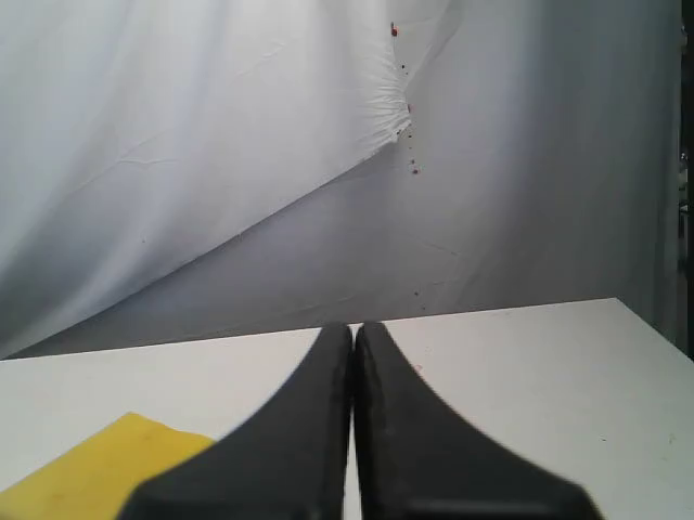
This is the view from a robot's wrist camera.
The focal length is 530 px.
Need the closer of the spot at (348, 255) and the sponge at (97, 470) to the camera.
the sponge at (97, 470)
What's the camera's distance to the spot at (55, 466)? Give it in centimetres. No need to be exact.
about 40 cm
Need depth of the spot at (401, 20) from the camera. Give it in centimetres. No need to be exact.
about 79 cm
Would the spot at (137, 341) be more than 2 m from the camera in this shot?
no
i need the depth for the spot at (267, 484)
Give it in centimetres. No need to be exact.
about 6 cm
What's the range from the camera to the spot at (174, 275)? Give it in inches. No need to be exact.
about 35 in
